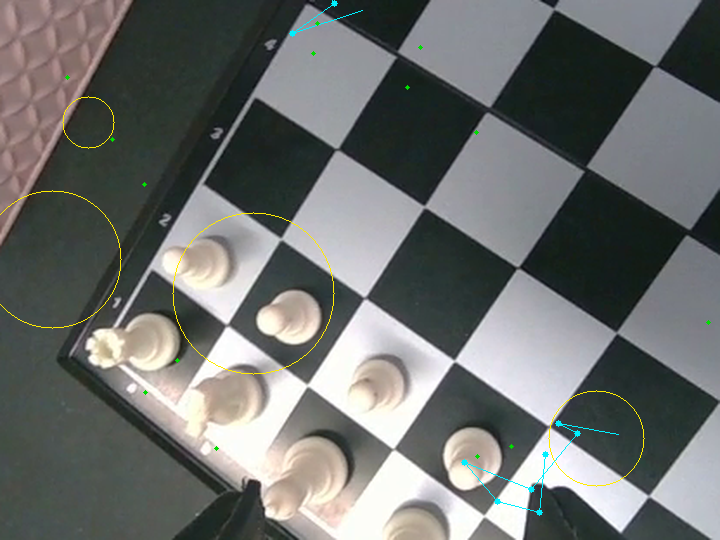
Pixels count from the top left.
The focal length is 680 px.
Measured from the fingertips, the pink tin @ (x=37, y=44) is 19.1 centimeters away.
